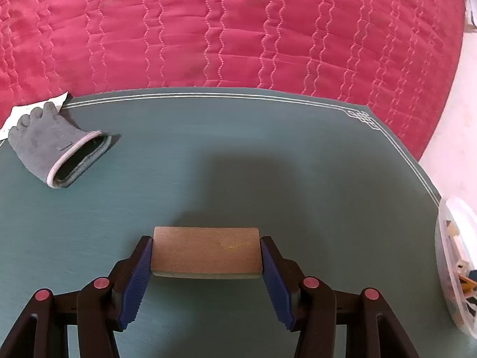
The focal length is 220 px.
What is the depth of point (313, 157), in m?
0.242
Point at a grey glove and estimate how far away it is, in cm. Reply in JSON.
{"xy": [50, 147], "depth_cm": 20.4}
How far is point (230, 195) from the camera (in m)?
0.195
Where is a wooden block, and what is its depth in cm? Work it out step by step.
Position in the image: (182, 251)
Endpoints: (206, 278), (207, 227)
Span in the image = √((207 − 206)² + (278 − 227)²) = 51 px
True span ≈ 2.9 cm
Distance = focal length × true span / span in the image = 220 × 2.9 / 51 = 12.5 cm
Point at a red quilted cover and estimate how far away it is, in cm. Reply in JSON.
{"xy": [215, 5], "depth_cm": 26.3}
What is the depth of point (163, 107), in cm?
29.8
